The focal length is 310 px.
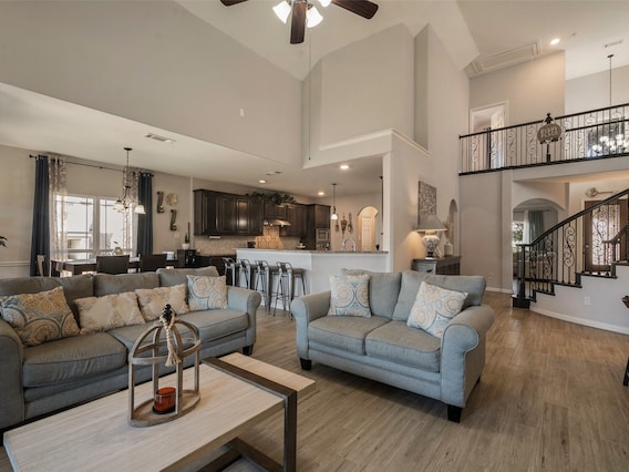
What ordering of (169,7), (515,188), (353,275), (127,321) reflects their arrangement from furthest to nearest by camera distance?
(515,188) → (169,7) → (353,275) → (127,321)

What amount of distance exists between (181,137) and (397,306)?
381 cm

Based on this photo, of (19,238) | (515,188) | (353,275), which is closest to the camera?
(353,275)

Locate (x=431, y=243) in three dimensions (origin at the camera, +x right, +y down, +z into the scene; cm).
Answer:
(213, 13, 570)

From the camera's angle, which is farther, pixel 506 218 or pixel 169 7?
pixel 506 218

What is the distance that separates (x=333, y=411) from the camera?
2384 millimetres

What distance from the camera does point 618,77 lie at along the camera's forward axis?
29.0 ft

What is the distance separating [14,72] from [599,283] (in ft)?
25.7

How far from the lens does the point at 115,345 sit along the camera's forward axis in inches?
92.7

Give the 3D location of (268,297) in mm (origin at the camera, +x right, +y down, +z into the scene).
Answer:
(-841, 1110, 5499)

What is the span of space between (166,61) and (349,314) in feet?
13.6

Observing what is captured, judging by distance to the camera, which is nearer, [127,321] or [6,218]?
[127,321]

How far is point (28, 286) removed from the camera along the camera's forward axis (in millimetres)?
2499

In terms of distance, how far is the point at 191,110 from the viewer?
4440mm

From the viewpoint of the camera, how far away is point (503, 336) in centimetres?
430

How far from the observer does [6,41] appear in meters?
2.88

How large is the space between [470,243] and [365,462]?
290 inches

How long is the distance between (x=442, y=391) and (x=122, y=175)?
22.2ft

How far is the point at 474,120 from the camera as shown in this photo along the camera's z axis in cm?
937

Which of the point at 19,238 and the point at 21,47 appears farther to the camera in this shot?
the point at 19,238

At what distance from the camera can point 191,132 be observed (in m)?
4.43

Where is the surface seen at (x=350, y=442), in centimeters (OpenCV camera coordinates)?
(23, 136, 203)

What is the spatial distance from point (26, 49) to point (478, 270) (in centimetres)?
915
